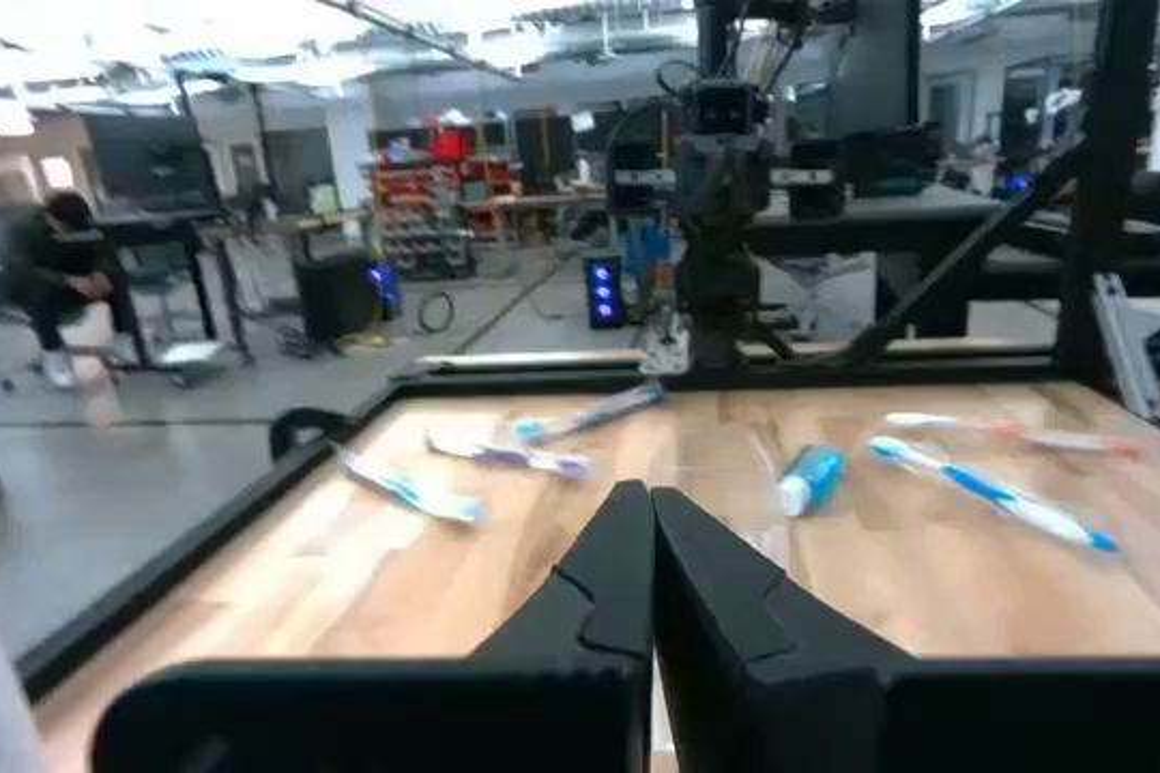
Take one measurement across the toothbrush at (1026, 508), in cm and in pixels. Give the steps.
True size ≈ 13.9 cm
Edges: (873, 438), (1115, 549)
Apparent size = √((1115 - 873)² + (549 - 438)²) = 266 px
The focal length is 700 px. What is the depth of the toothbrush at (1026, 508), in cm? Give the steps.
Depth = focal length × true size / apparent size = 700 × 13.9 / 266 = 36.6 cm
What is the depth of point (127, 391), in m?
3.117
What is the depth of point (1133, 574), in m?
0.318
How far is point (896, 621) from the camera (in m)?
0.307
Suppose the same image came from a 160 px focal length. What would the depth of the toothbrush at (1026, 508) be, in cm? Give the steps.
Depth = focal length × true size / apparent size = 160 × 13.9 / 266 = 8.4 cm
